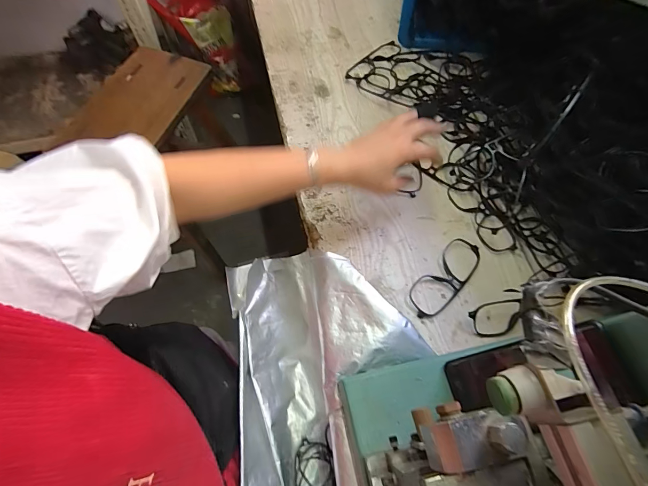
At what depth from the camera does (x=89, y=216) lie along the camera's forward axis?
27.1cm

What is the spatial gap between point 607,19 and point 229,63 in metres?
1.429

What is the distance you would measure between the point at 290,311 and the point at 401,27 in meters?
0.592

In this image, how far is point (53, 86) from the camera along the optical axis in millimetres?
1426

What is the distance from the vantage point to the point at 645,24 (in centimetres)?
41.6

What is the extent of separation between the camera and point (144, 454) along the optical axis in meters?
0.242

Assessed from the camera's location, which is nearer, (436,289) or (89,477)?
(89,477)

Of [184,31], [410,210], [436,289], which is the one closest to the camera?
[436,289]

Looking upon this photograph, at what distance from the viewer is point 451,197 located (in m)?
0.546

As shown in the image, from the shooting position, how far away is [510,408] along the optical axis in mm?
176

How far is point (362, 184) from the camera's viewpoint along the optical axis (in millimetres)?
432

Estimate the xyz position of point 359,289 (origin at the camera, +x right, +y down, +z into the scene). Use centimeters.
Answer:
(4.5, 6.0, 45.0)

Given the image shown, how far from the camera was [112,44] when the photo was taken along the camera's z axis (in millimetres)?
1454

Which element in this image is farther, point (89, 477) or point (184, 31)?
point (184, 31)

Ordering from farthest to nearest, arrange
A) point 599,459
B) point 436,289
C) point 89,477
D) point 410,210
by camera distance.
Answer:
point 410,210 → point 436,289 → point 89,477 → point 599,459

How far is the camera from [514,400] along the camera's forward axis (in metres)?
0.176

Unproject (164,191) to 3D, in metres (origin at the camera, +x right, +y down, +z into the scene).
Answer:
(-0.151, -0.049, 0.333)

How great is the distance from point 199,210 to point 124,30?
4.989ft

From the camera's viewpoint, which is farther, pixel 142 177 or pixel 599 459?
pixel 142 177

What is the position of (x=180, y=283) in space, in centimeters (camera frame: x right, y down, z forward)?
(-51.8, 14.8, 126.7)

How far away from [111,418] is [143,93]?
876 millimetres

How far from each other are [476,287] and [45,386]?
46.4 centimetres

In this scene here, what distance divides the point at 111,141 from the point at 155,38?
3.663 ft
